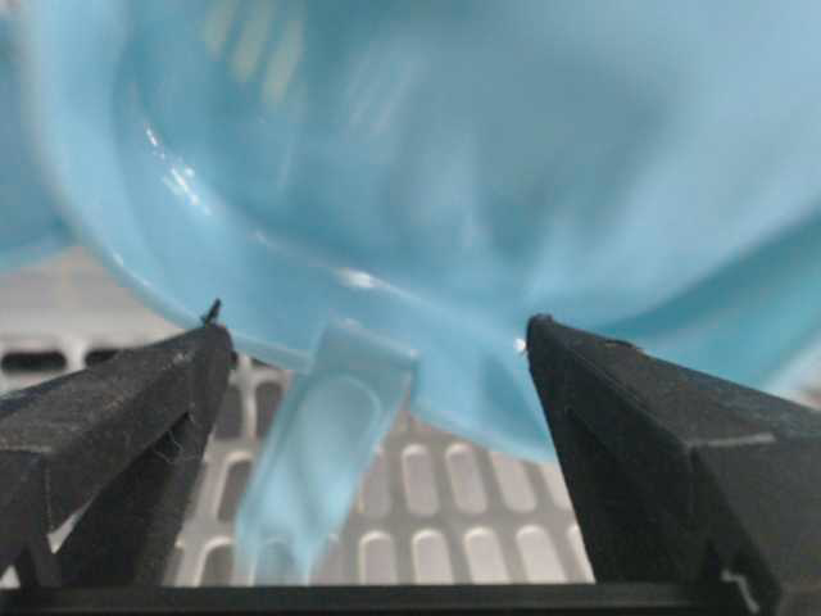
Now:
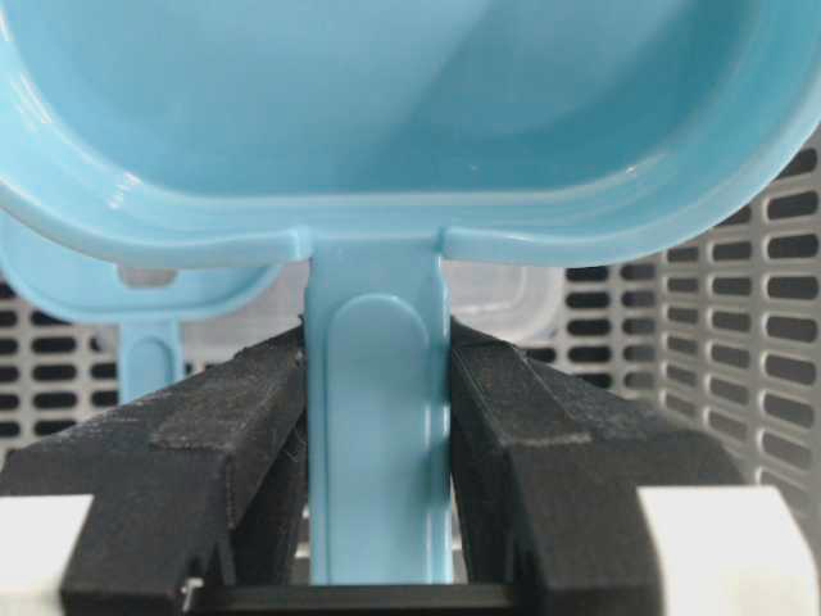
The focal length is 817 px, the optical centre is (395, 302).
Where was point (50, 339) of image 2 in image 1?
out of view
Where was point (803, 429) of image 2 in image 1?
out of view
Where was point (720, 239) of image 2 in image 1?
out of view
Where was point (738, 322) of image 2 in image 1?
out of view
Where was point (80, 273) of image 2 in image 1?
out of view
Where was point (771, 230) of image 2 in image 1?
out of view
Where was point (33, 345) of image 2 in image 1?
out of view
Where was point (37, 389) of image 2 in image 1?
out of view
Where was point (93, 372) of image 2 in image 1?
out of view
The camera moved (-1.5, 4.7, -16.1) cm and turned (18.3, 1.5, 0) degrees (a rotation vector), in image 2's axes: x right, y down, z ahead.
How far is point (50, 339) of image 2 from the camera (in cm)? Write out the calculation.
Match in image 1: out of view, so can't triangulate
Depth by eye ≈ 41.6 cm
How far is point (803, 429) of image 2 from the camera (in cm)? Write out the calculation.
Match in image 1: out of view, so can't triangulate
Depth by eye ≈ 29.8 cm
